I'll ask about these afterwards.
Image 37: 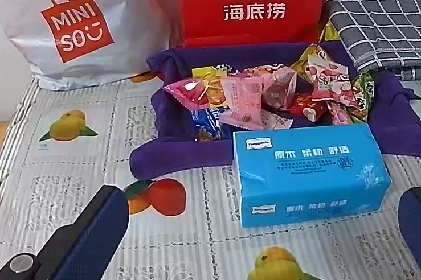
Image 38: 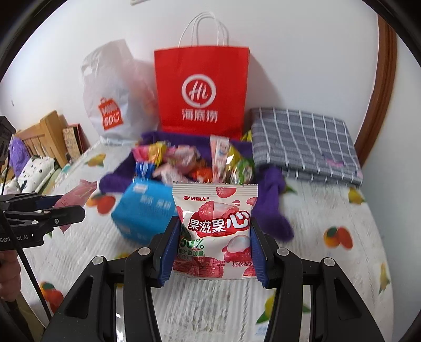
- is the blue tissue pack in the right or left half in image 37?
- Right
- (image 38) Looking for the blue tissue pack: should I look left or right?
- Left
